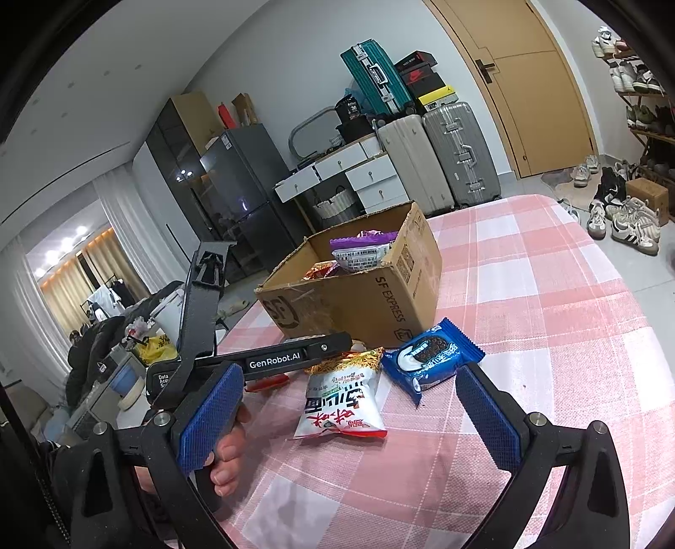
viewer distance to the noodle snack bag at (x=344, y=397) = 0.227 meters.
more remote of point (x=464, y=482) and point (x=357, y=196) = Point (x=357, y=196).
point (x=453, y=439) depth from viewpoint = 0.176 meters.
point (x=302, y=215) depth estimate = 2.537 meters.
